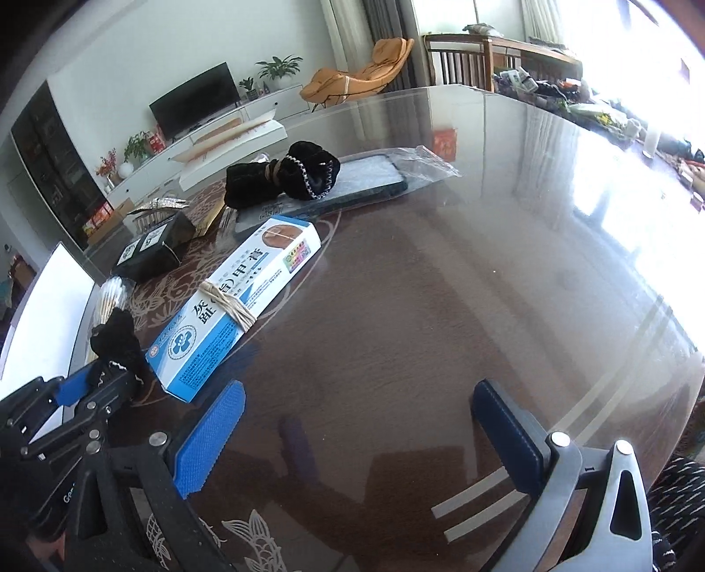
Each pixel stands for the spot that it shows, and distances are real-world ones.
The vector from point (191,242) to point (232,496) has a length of 25 centimetres.
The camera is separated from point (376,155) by 25 centimetres.
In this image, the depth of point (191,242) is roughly 25 centimetres.
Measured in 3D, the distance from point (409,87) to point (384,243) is 267 centimetres.
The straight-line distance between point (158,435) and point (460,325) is 15 centimetres.
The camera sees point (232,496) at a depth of 10 centimetres.
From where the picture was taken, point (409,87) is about 192 centimetres away.
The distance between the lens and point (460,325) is 14 centimetres.
